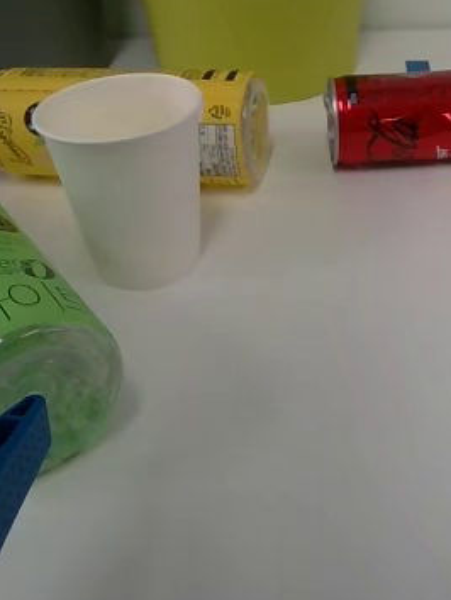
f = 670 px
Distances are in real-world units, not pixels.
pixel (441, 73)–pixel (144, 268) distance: 8.1 inches.
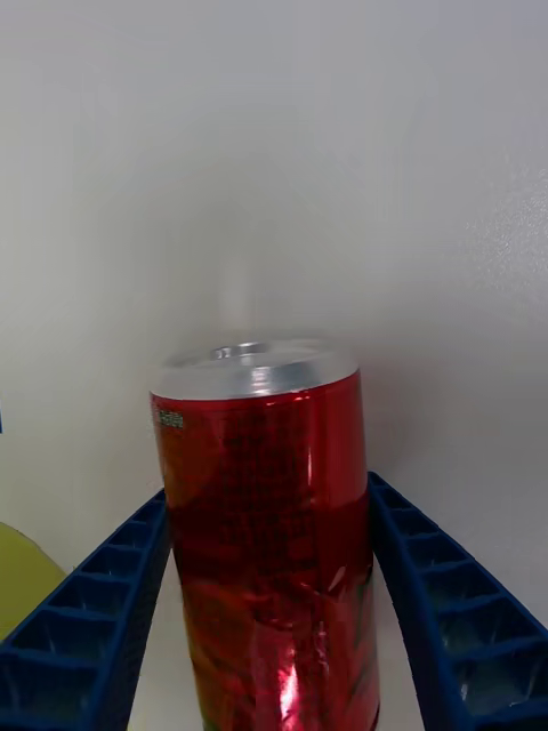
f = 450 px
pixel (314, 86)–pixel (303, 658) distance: 5.8 inches.
